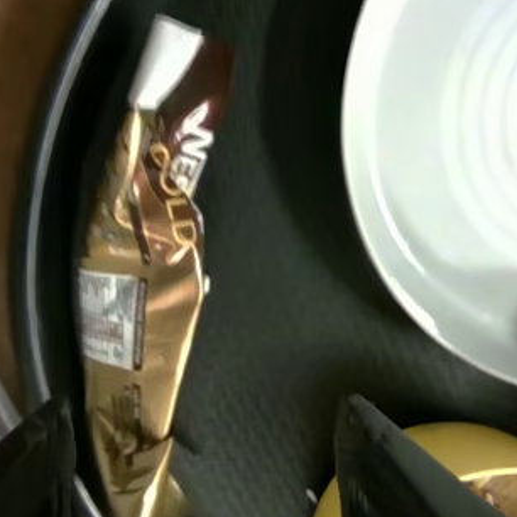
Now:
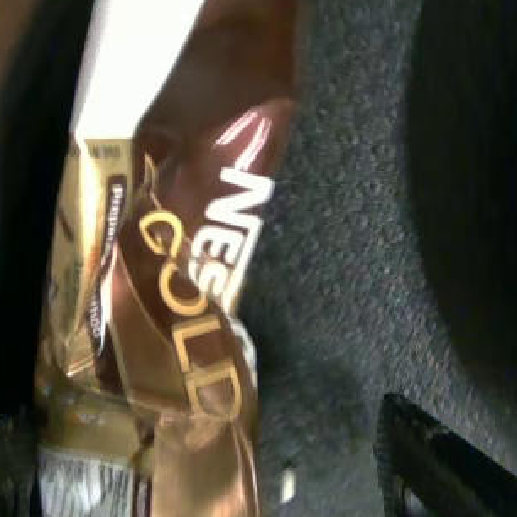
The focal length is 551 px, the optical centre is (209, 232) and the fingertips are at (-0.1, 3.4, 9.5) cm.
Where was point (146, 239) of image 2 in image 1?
[153, 157]
